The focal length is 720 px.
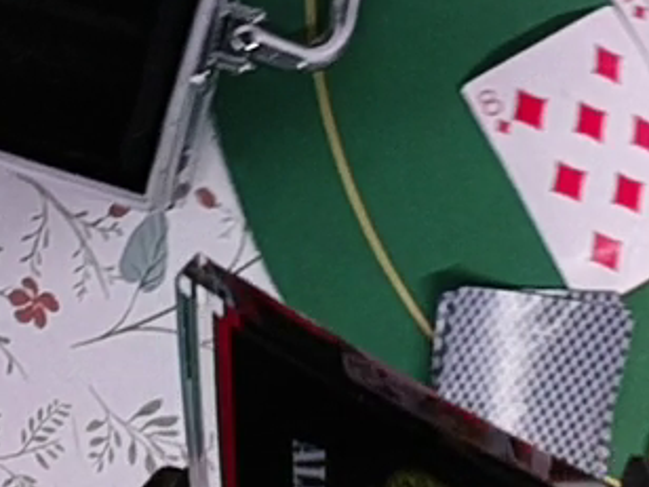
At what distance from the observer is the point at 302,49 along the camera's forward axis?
20.9 cm

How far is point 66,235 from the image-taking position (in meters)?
0.240

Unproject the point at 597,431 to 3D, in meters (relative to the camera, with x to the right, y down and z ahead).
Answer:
(0.088, 0.064, 0.222)

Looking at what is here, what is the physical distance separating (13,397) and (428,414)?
0.208m

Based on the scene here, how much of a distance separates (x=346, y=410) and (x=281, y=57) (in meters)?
0.141

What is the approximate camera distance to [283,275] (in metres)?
0.233

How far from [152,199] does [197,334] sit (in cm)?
12.0

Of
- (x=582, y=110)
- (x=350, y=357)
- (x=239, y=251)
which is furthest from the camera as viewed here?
(x=239, y=251)

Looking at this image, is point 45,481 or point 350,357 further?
point 45,481

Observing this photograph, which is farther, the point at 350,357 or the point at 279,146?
the point at 279,146

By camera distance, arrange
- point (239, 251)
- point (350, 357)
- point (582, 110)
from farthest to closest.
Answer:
1. point (239, 251)
2. point (582, 110)
3. point (350, 357)

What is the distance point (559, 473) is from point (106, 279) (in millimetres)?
185

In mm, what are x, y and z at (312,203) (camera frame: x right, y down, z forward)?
(-4, -13, 229)

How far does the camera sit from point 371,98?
224mm

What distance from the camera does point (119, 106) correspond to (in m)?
0.209

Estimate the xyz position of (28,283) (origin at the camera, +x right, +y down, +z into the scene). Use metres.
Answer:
(-0.106, 0.016, 0.243)

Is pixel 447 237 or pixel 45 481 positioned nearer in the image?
pixel 447 237

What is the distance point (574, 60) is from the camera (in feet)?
0.701

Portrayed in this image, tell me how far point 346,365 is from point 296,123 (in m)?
0.147

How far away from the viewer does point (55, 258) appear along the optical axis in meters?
0.241

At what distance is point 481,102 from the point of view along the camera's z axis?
0.721 ft

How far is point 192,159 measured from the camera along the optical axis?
0.228 metres

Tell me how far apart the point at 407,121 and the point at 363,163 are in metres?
0.019
